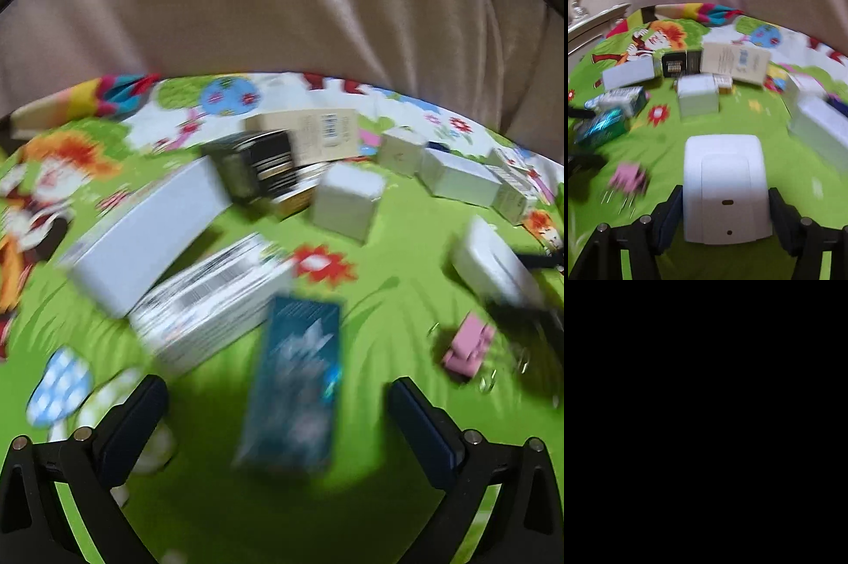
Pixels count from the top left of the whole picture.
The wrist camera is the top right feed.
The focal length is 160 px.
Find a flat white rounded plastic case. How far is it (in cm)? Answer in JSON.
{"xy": [727, 191], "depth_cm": 10.2}
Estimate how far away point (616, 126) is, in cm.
14.3
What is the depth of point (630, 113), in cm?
16.0
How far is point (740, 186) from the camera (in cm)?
10.4
